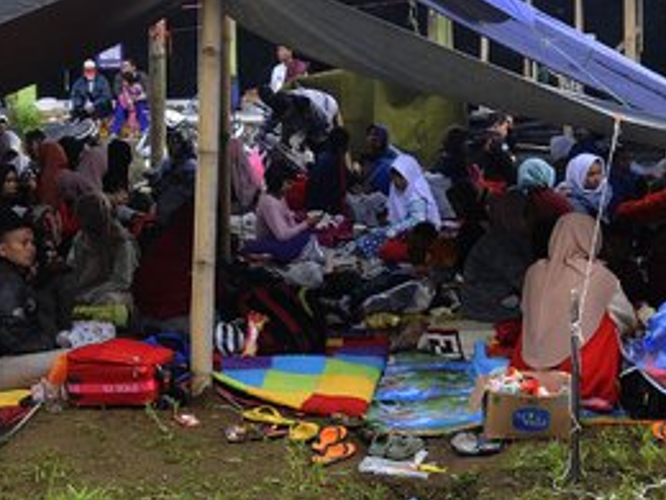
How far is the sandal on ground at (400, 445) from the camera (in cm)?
532.8
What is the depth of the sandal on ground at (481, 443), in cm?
532.4
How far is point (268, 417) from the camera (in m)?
5.754
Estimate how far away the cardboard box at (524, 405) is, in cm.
534.4
